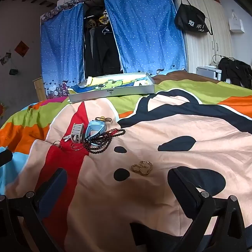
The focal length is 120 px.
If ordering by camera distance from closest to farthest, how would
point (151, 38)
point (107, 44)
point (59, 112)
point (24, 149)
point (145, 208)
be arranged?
point (145, 208), point (24, 149), point (59, 112), point (151, 38), point (107, 44)

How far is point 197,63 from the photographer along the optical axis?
38.44 inches

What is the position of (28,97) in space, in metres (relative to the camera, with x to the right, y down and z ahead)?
(-2.023, -0.659, 1.822)

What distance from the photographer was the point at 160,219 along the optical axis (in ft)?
0.384

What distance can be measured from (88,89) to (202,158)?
1.814 ft

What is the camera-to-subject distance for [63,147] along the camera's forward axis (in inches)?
12.67

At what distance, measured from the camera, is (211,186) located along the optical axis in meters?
0.148

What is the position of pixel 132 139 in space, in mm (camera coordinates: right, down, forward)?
(19, 36, 321)

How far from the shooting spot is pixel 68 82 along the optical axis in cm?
119.1

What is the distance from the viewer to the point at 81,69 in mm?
1098

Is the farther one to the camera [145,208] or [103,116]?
[103,116]

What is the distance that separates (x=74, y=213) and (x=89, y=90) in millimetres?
530

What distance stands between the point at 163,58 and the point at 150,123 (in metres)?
0.942

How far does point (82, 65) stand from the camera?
42.70 inches

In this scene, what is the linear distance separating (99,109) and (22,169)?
0.332 m

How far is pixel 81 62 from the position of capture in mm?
1063

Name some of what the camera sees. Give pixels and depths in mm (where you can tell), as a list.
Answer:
- shallow grey box (111,93): 434 mm
- light blue watch (95,128): 377 mm
- gold chain bracelet (143,167)
- bright cartoon-print quilt (177,135): 298 mm
- black bag (191,19)

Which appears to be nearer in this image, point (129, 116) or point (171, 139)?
point (171, 139)
